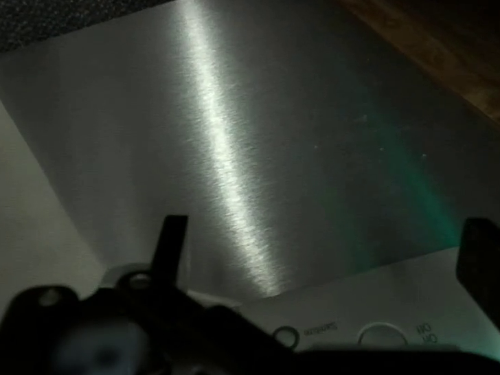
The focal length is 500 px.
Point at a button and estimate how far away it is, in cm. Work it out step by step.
Position in the image: (381, 335)
Endpoints: (360, 334), (403, 334)
Size in the image = 403 − 360 = 43 px
Actual size ≈ 1.9 cm
Depth = focal length × actual size / size in the image = 500 × 1.9 / 43 = 22.1 cm
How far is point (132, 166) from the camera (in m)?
0.421
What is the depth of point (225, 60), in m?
0.552
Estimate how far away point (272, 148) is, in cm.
39.3
